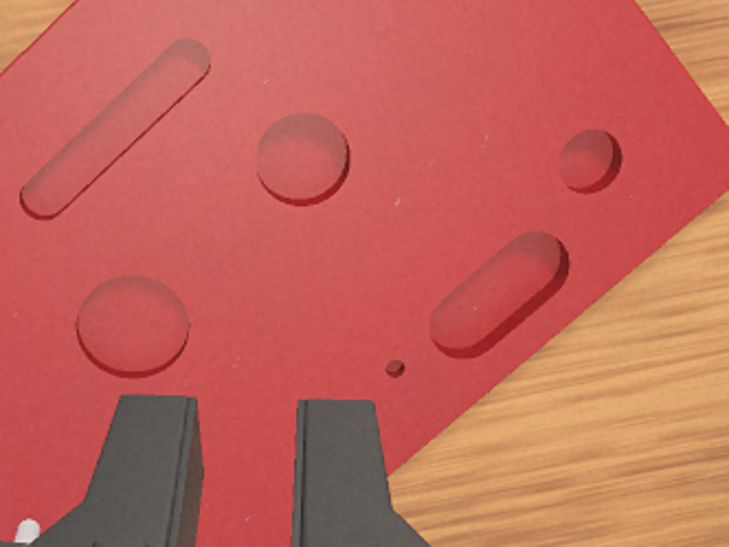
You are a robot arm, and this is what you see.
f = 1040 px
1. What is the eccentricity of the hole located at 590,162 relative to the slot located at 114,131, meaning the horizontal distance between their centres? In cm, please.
About 12 cm.
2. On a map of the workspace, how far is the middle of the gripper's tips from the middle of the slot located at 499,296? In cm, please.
About 7 cm.
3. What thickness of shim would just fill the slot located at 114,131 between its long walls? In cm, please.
About 1 cm.
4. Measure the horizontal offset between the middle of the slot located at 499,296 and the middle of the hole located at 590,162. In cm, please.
About 4 cm.
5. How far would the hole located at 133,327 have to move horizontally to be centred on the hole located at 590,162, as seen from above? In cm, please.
About 12 cm.
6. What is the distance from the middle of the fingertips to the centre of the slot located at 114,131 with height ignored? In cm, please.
About 3 cm.
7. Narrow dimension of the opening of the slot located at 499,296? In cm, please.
About 2 cm.
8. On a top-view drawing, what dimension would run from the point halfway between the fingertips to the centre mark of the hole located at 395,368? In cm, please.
About 6 cm.
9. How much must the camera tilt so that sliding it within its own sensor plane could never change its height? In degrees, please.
About 22 deg.
